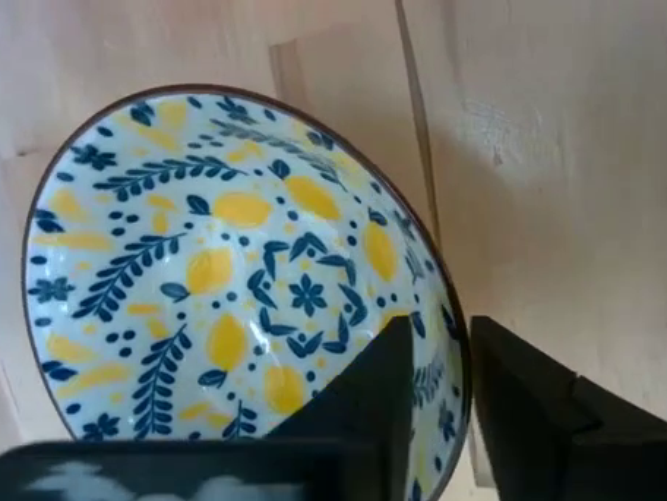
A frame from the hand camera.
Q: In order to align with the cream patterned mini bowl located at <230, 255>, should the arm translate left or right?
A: left
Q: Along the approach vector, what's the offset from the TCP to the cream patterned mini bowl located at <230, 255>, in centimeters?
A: 5
